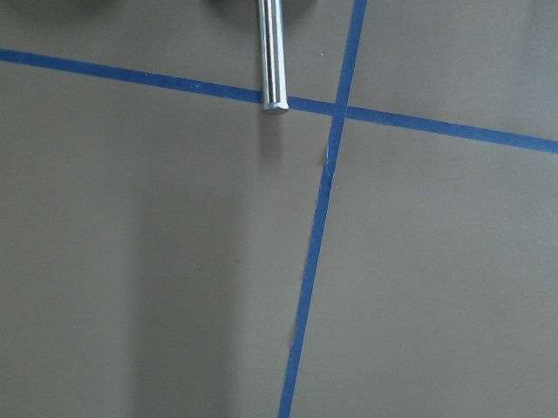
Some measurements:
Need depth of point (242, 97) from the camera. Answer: The camera is 32.7 cm from point (242, 97).
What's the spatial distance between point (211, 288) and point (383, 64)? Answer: 23.3 cm or so.
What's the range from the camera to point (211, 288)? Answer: 34.3 cm from the camera.
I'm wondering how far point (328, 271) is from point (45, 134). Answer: My estimate is 26.2 cm.
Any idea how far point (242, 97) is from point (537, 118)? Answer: approx 23.8 cm
